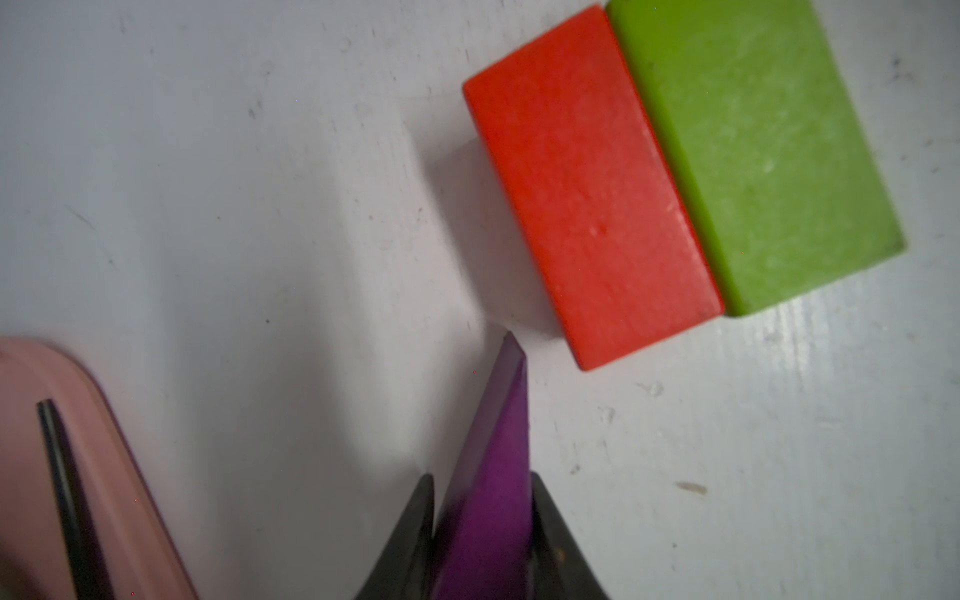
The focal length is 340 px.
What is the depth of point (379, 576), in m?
0.062
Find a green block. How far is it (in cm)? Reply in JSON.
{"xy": [751, 115], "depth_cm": 5.9}
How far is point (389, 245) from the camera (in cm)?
10.1
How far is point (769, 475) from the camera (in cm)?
9.2
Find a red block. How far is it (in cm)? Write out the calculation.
Pixel: (561, 121)
Edges: (518, 219), (663, 158)
Size in pixels = √((663 - 518)² + (219 - 158)²) = 157 px
Real size ≈ 2.8 cm
Depth = focal length · real size / size in pixels = 340 · 2.8 / 157 = 6.1 cm
